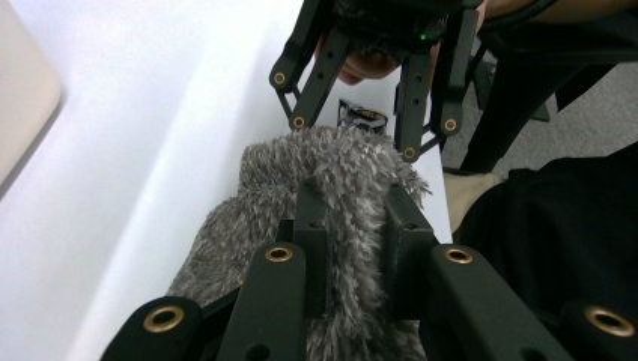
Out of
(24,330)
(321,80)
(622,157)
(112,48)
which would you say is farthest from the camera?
(622,157)

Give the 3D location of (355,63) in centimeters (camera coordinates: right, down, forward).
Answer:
(2.2, -7.1, 19.8)

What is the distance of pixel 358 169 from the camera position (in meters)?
0.090

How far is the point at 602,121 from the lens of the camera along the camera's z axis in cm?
134.9

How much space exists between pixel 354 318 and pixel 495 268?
0.282 metres

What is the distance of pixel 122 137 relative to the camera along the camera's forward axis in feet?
0.844

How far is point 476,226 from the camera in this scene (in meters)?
0.362

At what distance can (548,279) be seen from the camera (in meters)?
0.290

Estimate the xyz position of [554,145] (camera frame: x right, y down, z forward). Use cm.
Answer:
(90.6, -13.7, 124.9)

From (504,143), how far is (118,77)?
0.523 meters

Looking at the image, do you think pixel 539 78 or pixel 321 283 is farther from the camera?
pixel 539 78

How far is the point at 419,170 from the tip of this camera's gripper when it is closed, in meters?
0.182

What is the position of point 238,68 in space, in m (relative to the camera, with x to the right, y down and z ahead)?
(-0.077, -0.107, 0.311)

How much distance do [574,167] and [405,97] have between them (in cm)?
34.7

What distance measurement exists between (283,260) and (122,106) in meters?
0.270

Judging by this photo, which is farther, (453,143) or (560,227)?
(453,143)

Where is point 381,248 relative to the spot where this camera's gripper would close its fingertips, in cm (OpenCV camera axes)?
(0.6, 1.0, -3.0)

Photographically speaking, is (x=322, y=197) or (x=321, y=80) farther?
(x=321, y=80)

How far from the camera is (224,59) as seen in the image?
1.033 feet

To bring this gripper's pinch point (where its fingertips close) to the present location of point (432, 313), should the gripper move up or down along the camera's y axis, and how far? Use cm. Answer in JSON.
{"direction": "down", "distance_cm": 2.3}

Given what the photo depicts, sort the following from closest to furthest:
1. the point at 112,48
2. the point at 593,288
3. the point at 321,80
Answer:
the point at 321,80, the point at 593,288, the point at 112,48

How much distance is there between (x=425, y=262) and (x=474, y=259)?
0.011m

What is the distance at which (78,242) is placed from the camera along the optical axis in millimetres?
213

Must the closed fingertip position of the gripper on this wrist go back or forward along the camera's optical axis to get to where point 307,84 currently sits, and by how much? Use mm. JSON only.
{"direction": "forward", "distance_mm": 40}

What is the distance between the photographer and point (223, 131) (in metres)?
0.273

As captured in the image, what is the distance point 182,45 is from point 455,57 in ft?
0.888

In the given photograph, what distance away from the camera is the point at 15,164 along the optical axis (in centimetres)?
22.7
